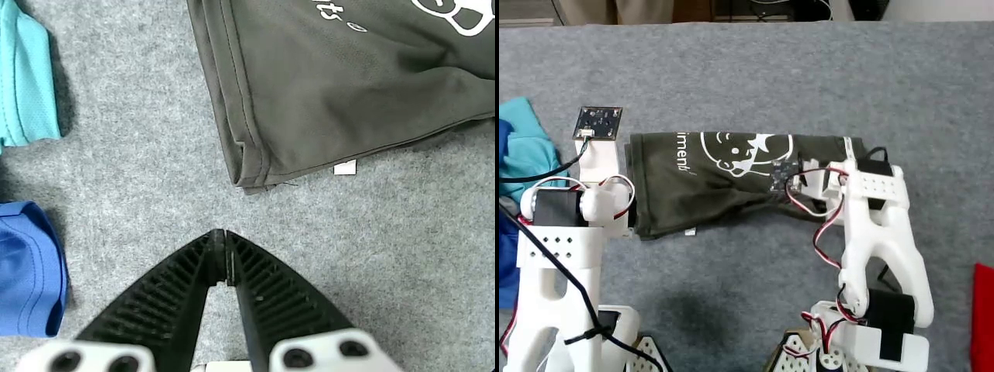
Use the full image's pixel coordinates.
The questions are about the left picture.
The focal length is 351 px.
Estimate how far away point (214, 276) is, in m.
0.122
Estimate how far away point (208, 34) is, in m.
0.214
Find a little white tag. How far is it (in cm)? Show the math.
Position in the image: (346, 166)
Edge pixels: (333, 167), (356, 167)
Span in pixels = 356 − 333 = 23 px
True span ≈ 1.4 cm
Depth = focal length × true span / span in pixels = 351 × 1.4 / 23 = 21.4 cm
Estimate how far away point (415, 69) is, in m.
0.213
